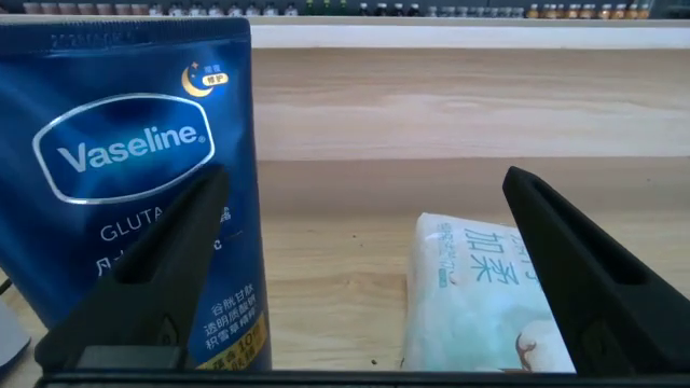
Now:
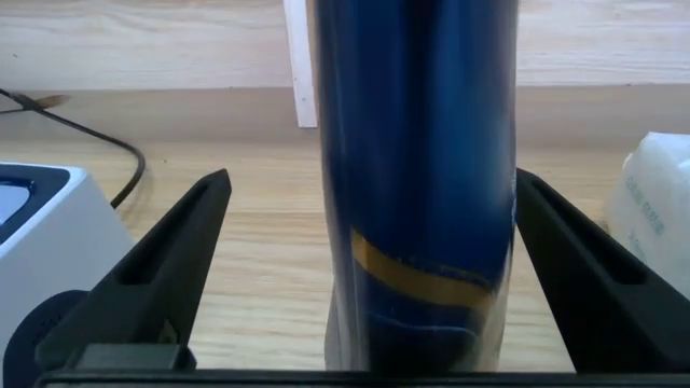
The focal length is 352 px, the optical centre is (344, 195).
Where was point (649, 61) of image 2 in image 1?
[467, 144]
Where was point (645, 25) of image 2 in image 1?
[457, 120]
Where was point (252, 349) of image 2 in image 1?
out of view
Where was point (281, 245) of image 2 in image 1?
hidden
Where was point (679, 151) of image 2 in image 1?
[430, 228]
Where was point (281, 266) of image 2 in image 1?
hidden
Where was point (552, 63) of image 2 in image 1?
[400, 144]
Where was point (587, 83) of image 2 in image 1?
[428, 159]
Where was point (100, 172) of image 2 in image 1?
out of view
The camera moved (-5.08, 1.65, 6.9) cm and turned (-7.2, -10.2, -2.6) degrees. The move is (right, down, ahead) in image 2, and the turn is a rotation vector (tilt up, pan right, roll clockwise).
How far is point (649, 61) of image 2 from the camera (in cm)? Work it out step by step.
In image 1: (467, 144)
Lens distortion: small
With the camera's turn undone = (467, 144) rotated by (7.2, 10.2, 2.6) degrees = (551, 99)
Disparity in x = 551 − 649 = -98 px
Pixels from centre = 551 − 344 = 207 px
Depth = (focal length × move right − pixels from centre × move ahead) / disparity = (352 × (-5.08) − 207 × 6.9) / (-98) = (-1788.16 − 1428.3) / (-98) = -3216.46 / (-98) = 32.8 cm
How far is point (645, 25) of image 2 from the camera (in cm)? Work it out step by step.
In image 1: (457, 120)
Lens distortion: small
With the camera's turn undone = (457, 120) rotated by (7.2, 10.2, 2.6) degrees = (542, 71)
Disparity in x = 542 − 645 = -103 px
Pixels from centre = 542 − 344 = 198 px
Depth = (focal length × move right − pixels from centre × move ahead) / disparity = (352 × (-5.08) − 198 × 6.9) / (-103) = (-1788.16 − 1366.2) / (-103) = -3154.36 / (-103) = 30.6 cm
